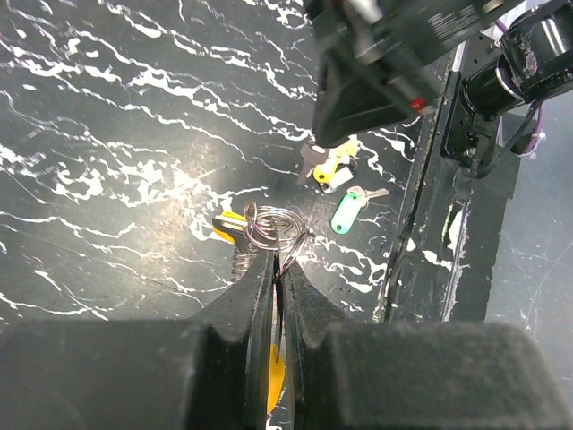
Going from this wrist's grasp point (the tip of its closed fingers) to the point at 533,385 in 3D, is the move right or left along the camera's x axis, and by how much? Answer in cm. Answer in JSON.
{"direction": "right", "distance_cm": 2.4}

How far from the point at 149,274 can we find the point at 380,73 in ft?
0.864

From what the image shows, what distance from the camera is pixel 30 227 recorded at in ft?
1.040

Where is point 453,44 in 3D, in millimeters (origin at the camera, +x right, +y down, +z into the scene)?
(96, -95, 191)

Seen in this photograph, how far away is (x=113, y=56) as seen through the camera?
1.197ft

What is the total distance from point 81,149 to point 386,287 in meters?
0.347

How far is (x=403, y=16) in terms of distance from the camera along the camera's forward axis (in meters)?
0.176

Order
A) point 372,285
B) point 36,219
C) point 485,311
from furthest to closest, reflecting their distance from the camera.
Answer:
point 485,311 → point 372,285 → point 36,219

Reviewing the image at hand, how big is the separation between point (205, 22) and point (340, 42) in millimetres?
286

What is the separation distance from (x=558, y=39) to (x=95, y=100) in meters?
0.454

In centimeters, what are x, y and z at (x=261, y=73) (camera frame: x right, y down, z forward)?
(-2.1, -16.4, 40.1)

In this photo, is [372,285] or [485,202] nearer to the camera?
[372,285]

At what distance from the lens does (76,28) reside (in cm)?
36.1

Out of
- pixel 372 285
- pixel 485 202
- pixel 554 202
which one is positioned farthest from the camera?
pixel 554 202

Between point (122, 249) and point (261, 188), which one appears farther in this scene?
point (261, 188)

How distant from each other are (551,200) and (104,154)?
0.556 metres

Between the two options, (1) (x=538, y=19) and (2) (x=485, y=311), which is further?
(2) (x=485, y=311)

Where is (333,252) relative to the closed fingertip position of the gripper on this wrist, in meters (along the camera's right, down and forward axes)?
(0.060, 0.019, 0.231)

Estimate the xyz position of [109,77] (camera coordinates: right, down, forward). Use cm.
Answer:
(-17.6, -14.5, 36.0)

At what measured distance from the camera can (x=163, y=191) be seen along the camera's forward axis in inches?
13.80

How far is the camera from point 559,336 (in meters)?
0.432

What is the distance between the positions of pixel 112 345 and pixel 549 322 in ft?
1.787

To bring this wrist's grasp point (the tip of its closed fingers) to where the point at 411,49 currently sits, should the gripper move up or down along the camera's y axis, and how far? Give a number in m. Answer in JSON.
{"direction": "up", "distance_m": 0.108}

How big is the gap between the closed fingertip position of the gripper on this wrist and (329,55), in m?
0.112

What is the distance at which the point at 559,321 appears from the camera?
43.6cm

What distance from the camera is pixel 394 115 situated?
24.7cm

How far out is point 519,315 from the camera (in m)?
0.423
